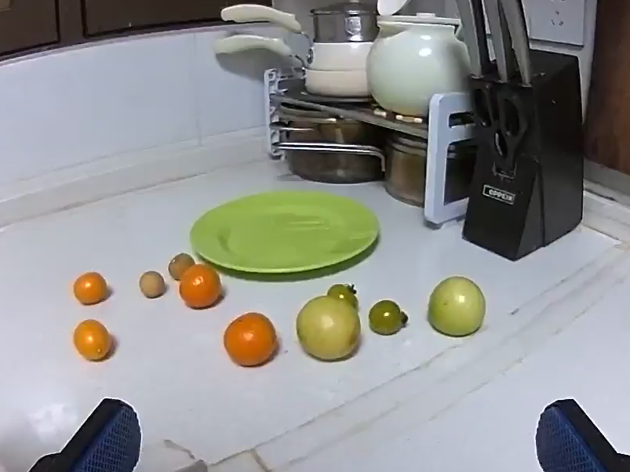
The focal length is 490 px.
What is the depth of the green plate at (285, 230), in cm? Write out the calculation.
True span ~ 22.0 cm
Opposite edges: (191, 232), (378, 232)
Apparent span = 378 - 191 = 187 px
Depth = focal length * true span / apparent span = 490 * 22.0 / 187 = 57.6 cm
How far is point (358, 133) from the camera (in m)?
0.714
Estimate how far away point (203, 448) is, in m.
0.297
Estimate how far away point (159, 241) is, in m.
0.577
